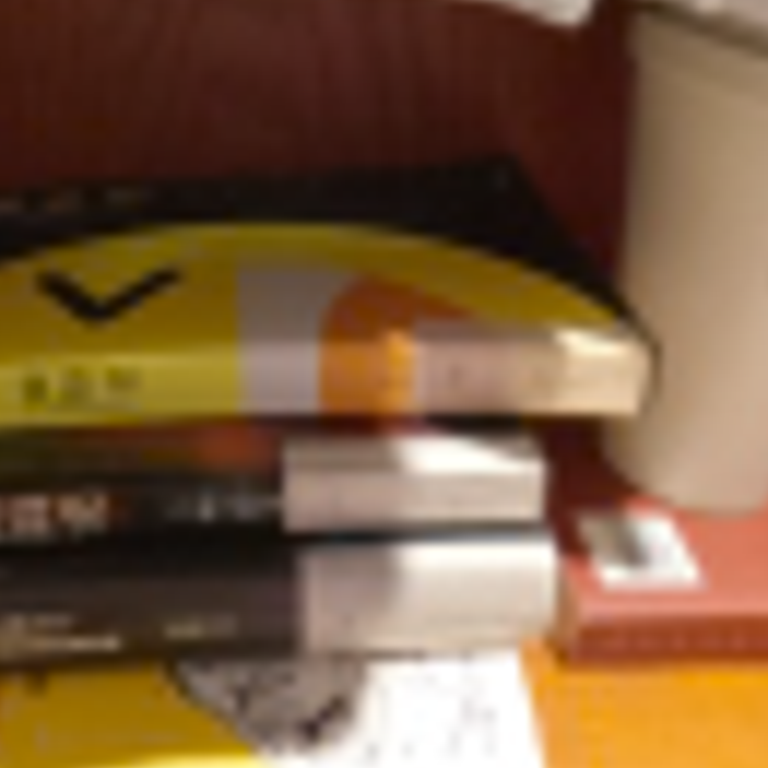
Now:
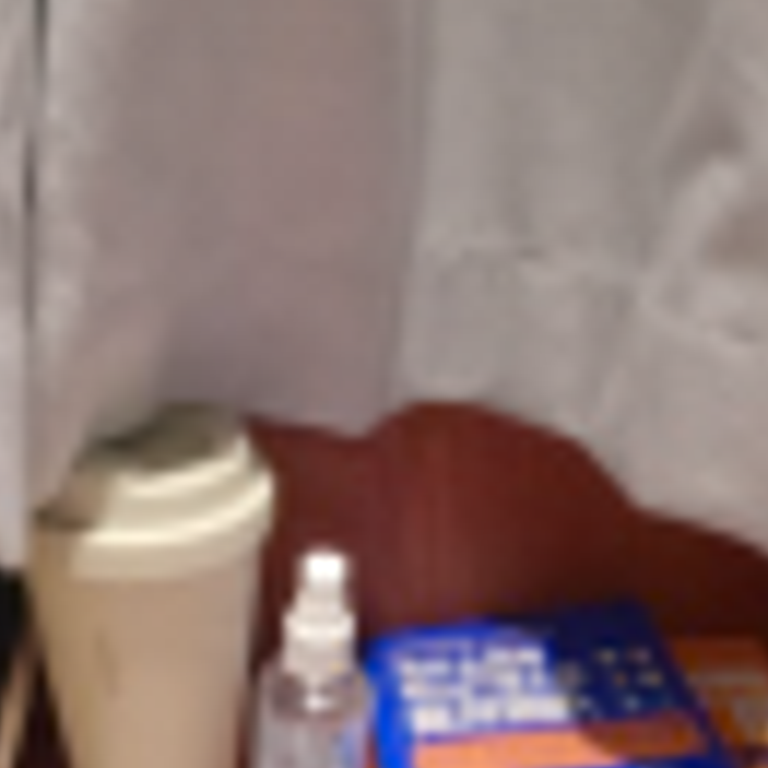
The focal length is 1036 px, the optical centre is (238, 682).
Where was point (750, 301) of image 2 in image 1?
out of view
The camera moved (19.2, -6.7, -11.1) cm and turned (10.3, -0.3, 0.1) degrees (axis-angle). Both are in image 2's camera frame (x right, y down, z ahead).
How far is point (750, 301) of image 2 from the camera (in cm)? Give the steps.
Match in image 1: out of view, so can't triangulate
Depth ≈ 26.7 cm
